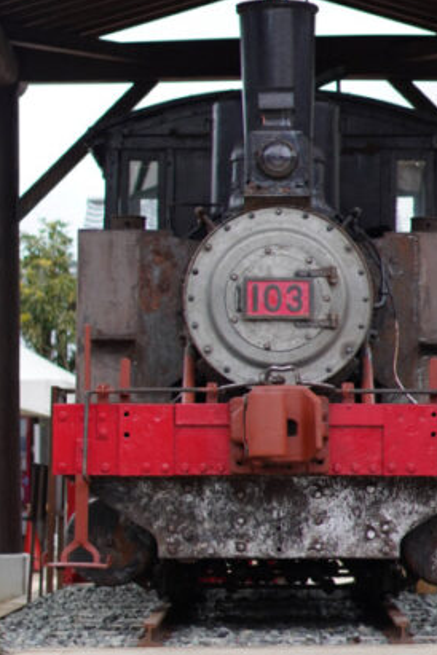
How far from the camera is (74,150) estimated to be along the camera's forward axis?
12.9 meters

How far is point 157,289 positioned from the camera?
10208mm

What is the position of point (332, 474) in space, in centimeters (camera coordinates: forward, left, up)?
(885, -59, -76)

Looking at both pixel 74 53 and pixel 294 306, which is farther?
pixel 74 53

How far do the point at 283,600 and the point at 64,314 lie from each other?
1853cm

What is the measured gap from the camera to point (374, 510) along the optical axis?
9010 mm

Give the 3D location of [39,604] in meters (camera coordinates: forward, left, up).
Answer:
(12.02, 1.25, -1.94)

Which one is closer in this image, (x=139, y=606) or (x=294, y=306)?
(x=294, y=306)

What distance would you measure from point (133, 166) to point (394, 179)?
5.76 ft

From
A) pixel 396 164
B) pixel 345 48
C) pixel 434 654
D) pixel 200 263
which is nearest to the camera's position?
pixel 434 654

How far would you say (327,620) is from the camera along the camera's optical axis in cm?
1025

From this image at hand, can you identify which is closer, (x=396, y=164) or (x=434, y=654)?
(x=434, y=654)

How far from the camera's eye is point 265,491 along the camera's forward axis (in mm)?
9007

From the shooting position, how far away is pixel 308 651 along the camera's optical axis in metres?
8.25

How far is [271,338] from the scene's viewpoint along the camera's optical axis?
370 inches

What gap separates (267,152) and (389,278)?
108 cm

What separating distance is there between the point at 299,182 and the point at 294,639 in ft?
8.48

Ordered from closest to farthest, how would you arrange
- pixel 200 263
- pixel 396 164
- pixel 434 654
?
pixel 434 654
pixel 200 263
pixel 396 164

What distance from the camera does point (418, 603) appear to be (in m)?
11.7

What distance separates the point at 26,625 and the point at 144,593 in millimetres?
3225

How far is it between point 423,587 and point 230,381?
3980mm

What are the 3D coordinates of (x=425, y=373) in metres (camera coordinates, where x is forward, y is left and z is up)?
(10.02, -1.22, -0.27)

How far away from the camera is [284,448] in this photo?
28.2 ft
